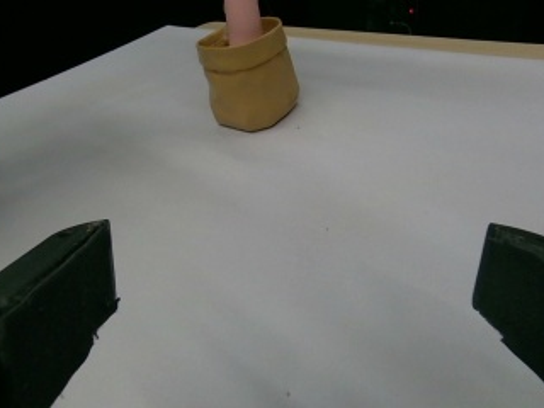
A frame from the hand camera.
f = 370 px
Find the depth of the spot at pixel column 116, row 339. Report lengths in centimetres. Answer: 19.2 centimetres
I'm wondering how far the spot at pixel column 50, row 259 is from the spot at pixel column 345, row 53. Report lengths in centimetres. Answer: 42.7 centimetres
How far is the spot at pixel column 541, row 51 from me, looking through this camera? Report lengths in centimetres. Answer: 39.6 centimetres
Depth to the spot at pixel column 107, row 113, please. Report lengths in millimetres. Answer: 415 millimetres
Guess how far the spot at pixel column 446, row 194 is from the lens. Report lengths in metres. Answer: 0.235 metres
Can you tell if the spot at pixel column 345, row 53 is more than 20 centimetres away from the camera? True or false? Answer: true
